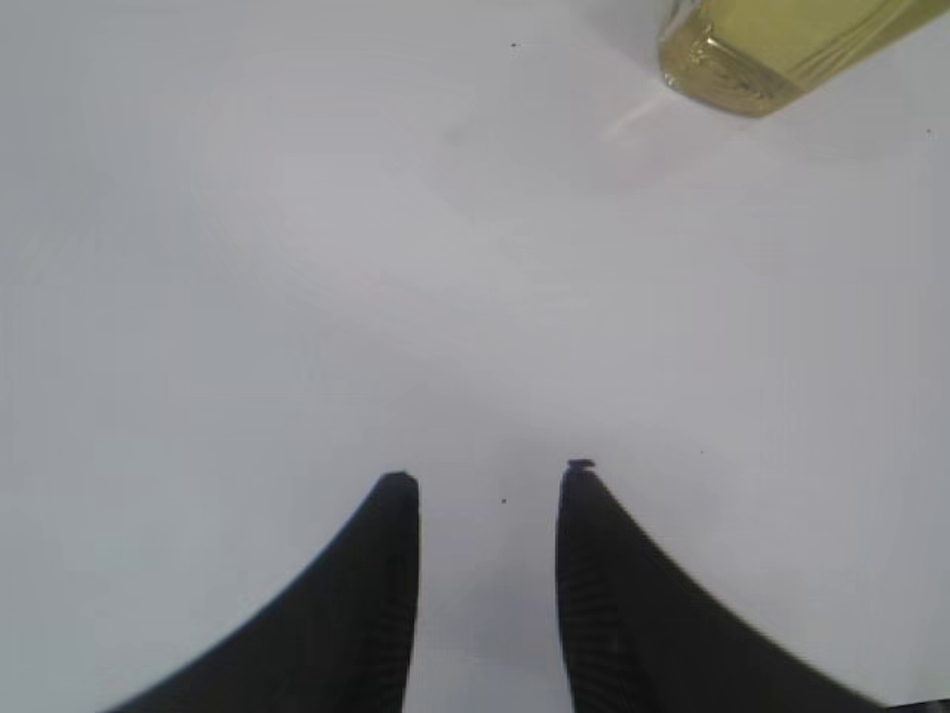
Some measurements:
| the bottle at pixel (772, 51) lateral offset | right by 4.0 in |
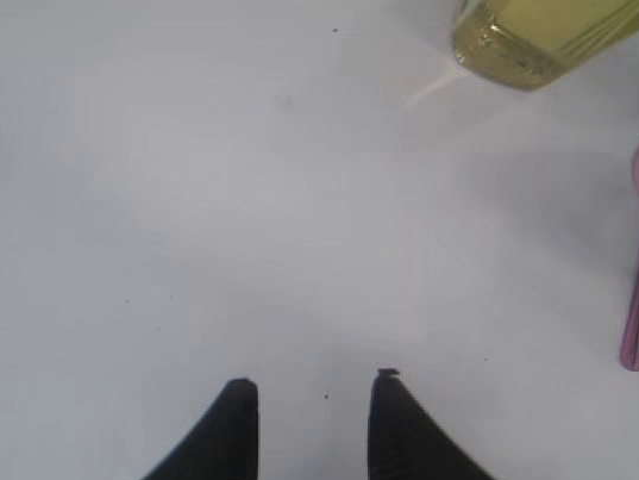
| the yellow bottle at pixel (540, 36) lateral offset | right by 4.0 in |
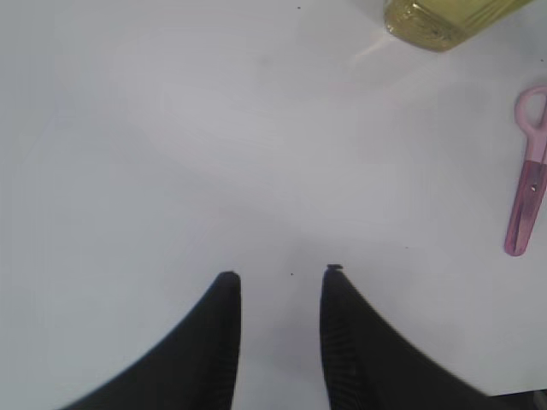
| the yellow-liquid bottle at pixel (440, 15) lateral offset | right by 3.9 in |
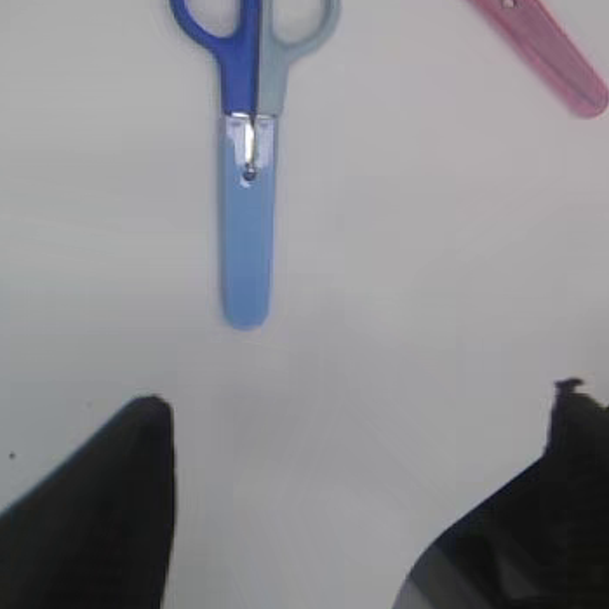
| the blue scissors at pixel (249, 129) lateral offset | left by 1.3 in |
